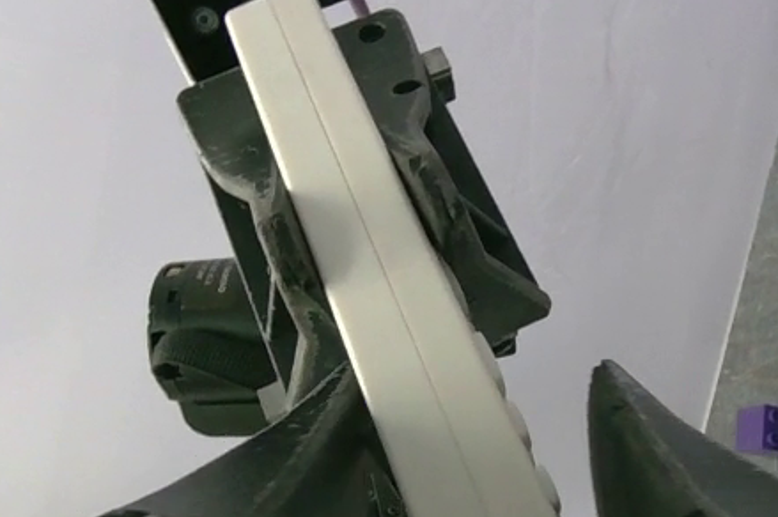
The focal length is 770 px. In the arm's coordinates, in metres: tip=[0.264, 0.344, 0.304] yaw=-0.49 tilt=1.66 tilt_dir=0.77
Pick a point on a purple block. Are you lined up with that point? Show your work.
Purple block: pixel (768, 427)
Going straight down, the gripper lands at: (482, 375)
Gap right in the picture ≈ -0.211 m (measured parallel to the ground, though from here the point appears right of the landing spot)
Gap up in the picture ≈ 0.282 m (measured parallel to the ground, though from here the point appears below the landing spot)
Picture right, in the arm's axes = (cos(yaw), sin(yaw)) = (cos(-0.49), sin(-0.49)) = (0.882, -0.471)
Picture up, in the arm's axes = (-sin(yaw), cos(yaw)) = (0.471, 0.882)
Move = gap right × picture right + gap up × picture up = -0.211 × (0.882, -0.471) + 0.282 × (0.471, 0.882) = (-0.053, 0.348) m
Target = tip + move = (0.264, 0.344) + (-0.053, 0.348) = (0.211, 0.692) m
Length of the move = √((-0.053)² + 0.348²) = 0.352 m
Lined up (within 0.02 m)? 0.352 ≥ 0.02, so no
